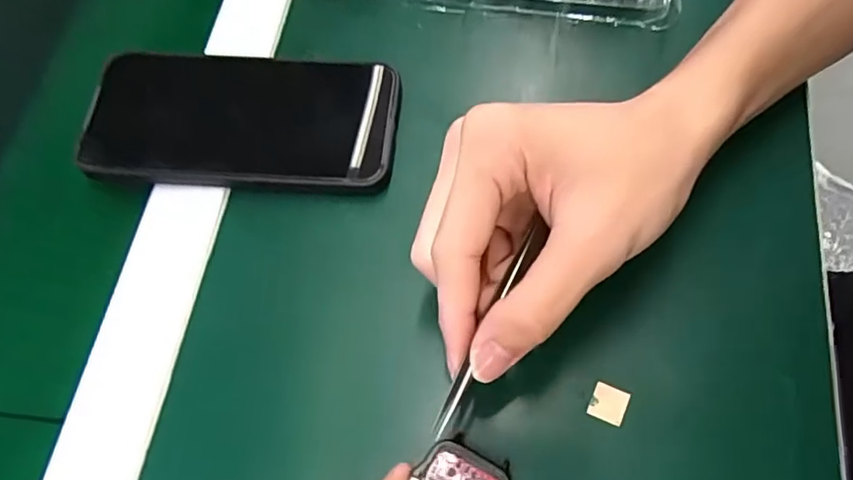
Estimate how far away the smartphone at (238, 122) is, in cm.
28.8
